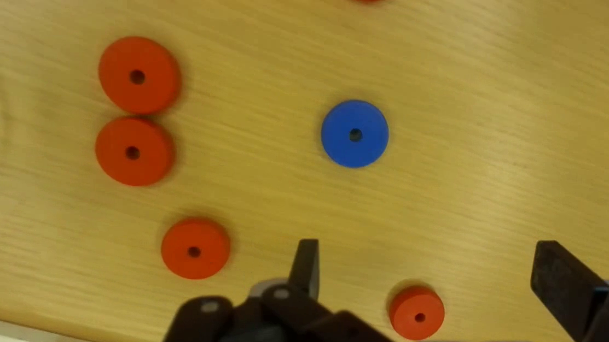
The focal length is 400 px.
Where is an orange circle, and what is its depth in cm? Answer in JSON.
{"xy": [139, 69], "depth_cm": 19.8}
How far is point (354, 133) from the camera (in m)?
0.228
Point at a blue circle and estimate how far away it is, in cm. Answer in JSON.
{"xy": [353, 127], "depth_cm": 22.3}
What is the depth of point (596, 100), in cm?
24.6
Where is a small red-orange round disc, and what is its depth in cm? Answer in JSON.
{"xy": [417, 309], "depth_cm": 26.4}
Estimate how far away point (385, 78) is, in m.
0.224
